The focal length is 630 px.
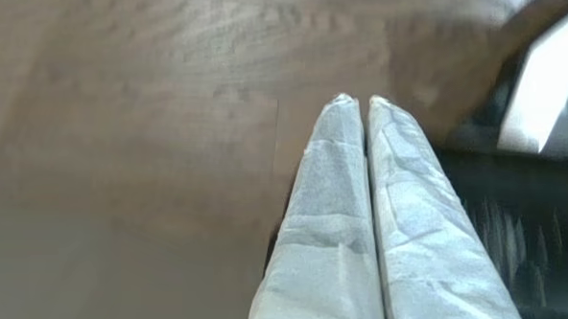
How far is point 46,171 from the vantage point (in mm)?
1111

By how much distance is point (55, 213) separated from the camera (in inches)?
44.06

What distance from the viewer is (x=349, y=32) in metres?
0.94

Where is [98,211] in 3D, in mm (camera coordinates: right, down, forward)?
(-323, 91, 1101)

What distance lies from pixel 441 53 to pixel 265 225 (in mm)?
396

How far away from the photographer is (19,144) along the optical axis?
43.81 inches

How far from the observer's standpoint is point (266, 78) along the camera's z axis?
3.245 feet

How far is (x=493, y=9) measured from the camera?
89.1 cm

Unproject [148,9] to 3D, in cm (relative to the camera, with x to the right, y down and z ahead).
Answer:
(-21.7, -24.3, 100.9)

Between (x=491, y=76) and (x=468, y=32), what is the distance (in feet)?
0.24

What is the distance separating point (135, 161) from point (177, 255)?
185 millimetres

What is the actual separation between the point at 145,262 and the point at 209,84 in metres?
0.30

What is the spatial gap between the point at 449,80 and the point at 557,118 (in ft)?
0.92

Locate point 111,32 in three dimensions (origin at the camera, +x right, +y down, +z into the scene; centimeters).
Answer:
(-28.2, -21.0, 103.3)

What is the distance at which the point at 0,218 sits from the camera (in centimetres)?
109.7

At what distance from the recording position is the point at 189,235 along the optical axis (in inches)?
41.99

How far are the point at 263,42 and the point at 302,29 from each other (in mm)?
66

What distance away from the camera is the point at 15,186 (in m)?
1.13
